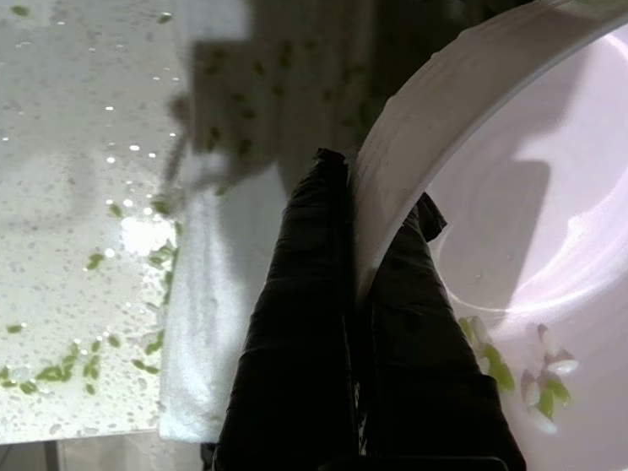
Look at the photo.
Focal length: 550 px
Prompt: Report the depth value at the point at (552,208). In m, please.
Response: About 0.172 metres.

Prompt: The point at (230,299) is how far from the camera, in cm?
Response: About 34.6 centimetres.

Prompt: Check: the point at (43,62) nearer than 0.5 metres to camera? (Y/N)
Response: Y.

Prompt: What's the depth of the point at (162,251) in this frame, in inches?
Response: About 13.1 inches.

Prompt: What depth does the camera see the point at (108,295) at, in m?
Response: About 0.333 metres.

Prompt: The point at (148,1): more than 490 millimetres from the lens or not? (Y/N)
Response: N.

